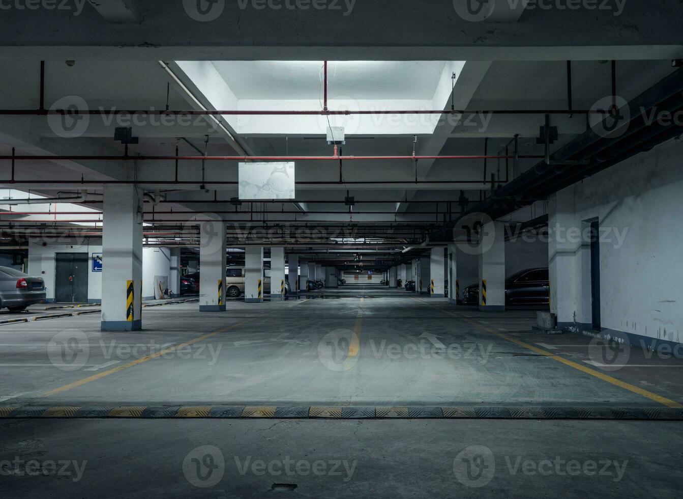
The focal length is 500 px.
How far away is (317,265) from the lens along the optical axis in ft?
211

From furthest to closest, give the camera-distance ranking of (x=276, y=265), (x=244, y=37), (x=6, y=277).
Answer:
(x=276, y=265), (x=6, y=277), (x=244, y=37)

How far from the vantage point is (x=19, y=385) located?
19.8 feet

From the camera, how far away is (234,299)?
104ft

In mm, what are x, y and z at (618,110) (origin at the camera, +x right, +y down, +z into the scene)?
(3653, -1836, 6652)

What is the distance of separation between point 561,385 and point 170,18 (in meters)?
5.79

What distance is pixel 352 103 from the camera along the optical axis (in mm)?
8562

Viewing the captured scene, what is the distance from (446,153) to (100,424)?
9.19 metres

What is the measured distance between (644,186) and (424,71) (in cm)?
480

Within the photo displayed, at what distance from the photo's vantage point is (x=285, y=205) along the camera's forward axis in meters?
18.7

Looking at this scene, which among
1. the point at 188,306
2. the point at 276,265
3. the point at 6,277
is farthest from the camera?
the point at 276,265

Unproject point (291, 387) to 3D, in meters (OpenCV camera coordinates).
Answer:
(-0.59, 1.62, 5.92)

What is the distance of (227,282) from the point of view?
32.9m

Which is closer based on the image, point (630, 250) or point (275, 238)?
point (630, 250)

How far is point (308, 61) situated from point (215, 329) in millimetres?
7889

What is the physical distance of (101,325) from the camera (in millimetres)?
12594

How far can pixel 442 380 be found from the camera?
20.4ft

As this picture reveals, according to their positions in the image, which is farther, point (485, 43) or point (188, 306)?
point (188, 306)

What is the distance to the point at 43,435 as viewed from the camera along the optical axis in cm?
417

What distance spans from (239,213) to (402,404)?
14.3m

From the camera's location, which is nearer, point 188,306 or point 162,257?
point 188,306

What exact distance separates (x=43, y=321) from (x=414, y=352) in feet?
39.8

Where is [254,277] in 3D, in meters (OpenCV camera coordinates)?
(-4.71, 1.50, 27.31)
